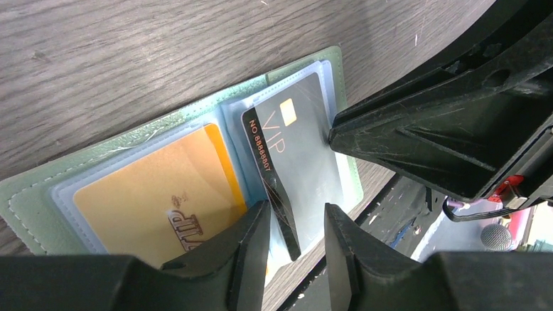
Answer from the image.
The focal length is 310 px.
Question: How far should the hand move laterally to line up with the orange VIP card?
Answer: 5.2cm to the left

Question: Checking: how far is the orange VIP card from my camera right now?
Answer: 11.5cm

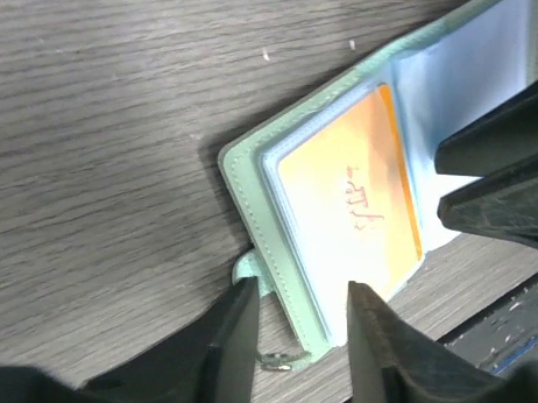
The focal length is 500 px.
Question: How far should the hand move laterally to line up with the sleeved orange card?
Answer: 1.5cm to the right

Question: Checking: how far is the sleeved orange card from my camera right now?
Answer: 17.7cm

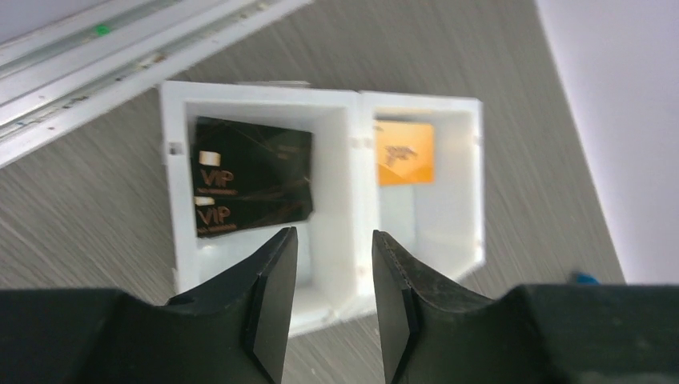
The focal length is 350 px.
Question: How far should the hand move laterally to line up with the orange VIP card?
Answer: 6.0cm to the right

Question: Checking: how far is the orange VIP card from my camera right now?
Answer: 30.1cm

